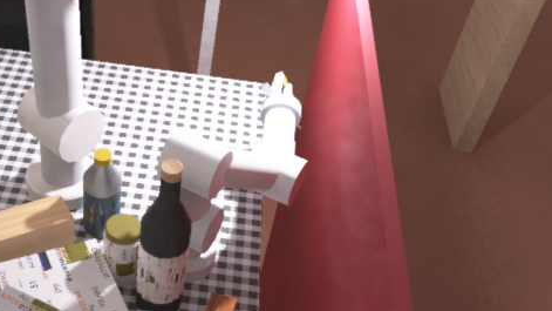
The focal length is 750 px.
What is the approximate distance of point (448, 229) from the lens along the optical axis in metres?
2.467

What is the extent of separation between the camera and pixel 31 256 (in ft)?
3.797

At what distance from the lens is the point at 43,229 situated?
1181mm

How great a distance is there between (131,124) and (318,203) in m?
0.435

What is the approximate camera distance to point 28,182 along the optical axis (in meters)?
1.311

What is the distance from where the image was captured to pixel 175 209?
41.37 inches

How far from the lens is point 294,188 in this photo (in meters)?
1.261

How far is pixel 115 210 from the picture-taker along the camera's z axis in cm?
126.0

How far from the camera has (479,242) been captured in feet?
8.030

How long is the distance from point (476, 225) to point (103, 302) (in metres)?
1.655

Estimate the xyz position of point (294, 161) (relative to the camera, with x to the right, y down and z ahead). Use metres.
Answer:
(0.030, 0.010, 1.254)

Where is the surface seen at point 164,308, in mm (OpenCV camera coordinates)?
(-176, 242, 1167)

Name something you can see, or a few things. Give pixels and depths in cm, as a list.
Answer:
- block (24, 231): 116.3 cm
